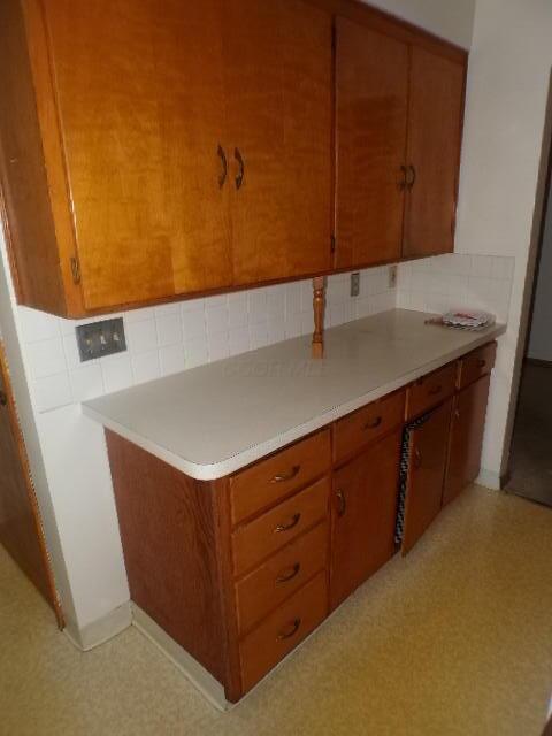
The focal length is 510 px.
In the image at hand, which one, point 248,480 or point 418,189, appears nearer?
point 248,480

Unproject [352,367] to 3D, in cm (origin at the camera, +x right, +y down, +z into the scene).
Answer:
(29, 0, 190)

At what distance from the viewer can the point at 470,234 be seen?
8.03 feet

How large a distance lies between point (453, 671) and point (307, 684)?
50cm

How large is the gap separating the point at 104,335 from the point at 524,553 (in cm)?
198

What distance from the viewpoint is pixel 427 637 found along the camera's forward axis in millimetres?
1824

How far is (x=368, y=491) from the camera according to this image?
1.81 m

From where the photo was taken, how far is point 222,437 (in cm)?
137

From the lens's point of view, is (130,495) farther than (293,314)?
No

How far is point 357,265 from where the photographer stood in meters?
1.94

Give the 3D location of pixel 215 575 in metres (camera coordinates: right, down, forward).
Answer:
(-0.16, 0.56, 1.37)

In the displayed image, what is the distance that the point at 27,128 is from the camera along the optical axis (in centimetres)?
112

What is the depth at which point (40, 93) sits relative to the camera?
1056 millimetres

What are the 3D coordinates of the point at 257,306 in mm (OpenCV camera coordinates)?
(-77, -249, 2051)

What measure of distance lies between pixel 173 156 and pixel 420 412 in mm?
1294

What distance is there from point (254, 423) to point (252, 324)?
0.70 m

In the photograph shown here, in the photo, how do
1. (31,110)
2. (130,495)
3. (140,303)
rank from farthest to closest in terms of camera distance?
(130,495)
(140,303)
(31,110)

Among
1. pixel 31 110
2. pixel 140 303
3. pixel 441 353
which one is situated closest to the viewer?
pixel 31 110

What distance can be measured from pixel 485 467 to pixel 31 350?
2.26 metres

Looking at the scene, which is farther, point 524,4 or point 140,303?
point 524,4

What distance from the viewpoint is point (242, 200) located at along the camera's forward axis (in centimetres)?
147

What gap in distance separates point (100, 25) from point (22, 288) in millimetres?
665

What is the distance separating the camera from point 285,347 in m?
2.12
